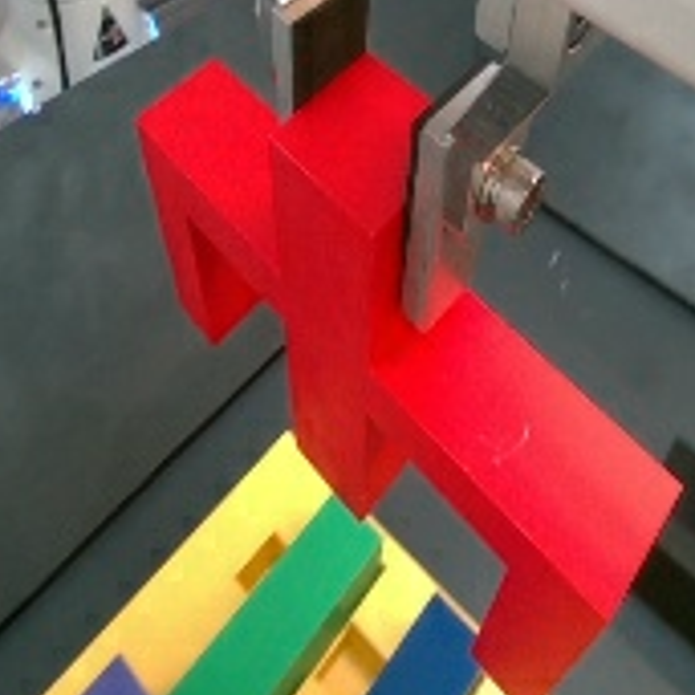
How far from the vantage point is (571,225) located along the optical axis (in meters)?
0.636

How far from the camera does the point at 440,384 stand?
5.99 inches

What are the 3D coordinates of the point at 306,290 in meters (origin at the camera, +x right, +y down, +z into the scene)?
(-0.010, -0.010, 0.156)

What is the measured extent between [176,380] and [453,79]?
1.215ft

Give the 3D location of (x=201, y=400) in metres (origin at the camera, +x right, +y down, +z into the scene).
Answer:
(-0.112, 0.030, 0.487)

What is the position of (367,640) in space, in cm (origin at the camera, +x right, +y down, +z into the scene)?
(1.2, 12.5, 36.1)

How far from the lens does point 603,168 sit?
0.623 meters

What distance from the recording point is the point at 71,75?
56.7cm

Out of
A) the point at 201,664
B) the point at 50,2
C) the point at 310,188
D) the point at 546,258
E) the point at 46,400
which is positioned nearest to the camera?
the point at 310,188

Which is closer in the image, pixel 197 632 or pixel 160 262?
pixel 197 632

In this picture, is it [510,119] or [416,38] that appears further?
[416,38]

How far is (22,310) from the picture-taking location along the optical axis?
0.417 m

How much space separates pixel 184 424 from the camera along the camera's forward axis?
478mm

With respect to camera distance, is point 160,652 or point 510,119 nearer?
point 510,119

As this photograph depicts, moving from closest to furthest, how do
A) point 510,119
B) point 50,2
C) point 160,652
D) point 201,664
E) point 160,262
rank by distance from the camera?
point 510,119 < point 201,664 < point 160,652 < point 160,262 < point 50,2

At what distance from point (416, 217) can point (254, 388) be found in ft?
1.328

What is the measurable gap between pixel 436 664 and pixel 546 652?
0.602 feet

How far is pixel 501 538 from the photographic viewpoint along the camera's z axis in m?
0.145

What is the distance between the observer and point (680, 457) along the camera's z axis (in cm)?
46.0

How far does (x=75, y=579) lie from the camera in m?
0.426

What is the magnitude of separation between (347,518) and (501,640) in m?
0.201

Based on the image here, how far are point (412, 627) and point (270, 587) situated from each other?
0.255ft
